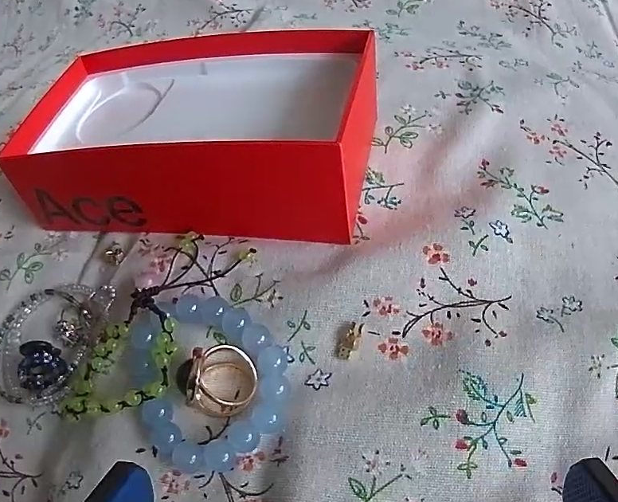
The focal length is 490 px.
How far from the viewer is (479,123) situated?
0.259 meters

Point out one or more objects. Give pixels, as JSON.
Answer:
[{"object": "gold ring", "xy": [224, 375]}, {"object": "clear bead bracelet", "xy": [13, 338]}, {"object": "green bead bracelet", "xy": [96, 370]}, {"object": "blue bead bracelet", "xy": [271, 394]}]

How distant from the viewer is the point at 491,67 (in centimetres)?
29.5

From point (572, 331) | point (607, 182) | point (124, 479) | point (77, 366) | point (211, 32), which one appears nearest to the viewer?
point (124, 479)

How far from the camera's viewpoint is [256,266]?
8.29 inches

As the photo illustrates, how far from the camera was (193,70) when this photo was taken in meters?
0.253

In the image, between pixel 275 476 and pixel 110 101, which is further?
pixel 110 101

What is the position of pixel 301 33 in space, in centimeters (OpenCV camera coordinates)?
(-0.6, -11.0, 23.1)

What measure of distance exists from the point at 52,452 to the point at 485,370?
0.585 ft

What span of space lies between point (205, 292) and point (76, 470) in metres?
0.092

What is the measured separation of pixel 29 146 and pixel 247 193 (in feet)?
0.436

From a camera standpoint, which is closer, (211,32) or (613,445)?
(613,445)

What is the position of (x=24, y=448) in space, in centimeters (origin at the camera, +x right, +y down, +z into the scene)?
(-12.6, 7.9, 17.5)

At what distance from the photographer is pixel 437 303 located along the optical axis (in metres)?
0.193

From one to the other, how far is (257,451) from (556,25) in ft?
1.299

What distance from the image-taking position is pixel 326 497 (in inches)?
5.83

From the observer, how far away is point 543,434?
0.510 ft

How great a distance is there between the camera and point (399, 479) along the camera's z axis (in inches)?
5.94
